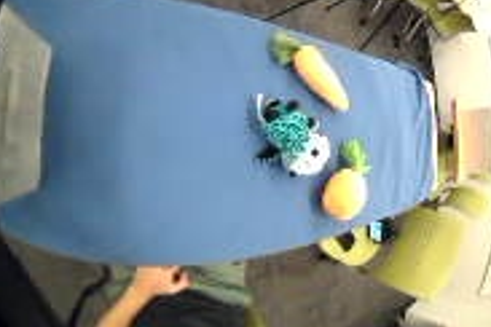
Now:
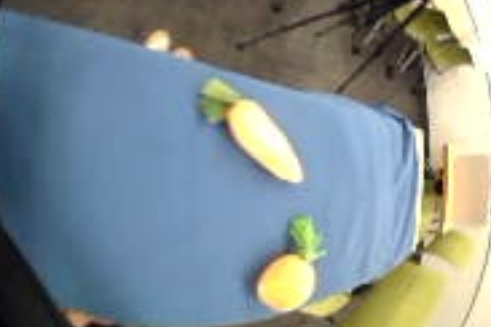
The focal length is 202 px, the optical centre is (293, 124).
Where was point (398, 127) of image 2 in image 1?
[412, 78]
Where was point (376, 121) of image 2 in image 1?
[395, 72]
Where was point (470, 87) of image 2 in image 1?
[473, 50]
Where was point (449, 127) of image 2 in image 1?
[455, 87]
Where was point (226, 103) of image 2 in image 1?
[293, 48]
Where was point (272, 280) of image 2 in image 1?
[334, 190]
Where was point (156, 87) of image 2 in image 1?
[241, 38]
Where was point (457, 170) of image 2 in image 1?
[464, 123]
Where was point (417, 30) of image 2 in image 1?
[419, 0]
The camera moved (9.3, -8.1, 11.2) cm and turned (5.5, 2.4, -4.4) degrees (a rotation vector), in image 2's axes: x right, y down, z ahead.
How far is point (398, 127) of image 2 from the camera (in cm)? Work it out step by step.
Same point in image 1: (412, 78)
Lens distortion: too large to triangulate
Estimated depth ≈ 61.1 cm
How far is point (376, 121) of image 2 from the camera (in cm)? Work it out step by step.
Same point in image 1: (395, 72)
Lens distortion: too large to triangulate
Estimated depth ≈ 54.1 cm
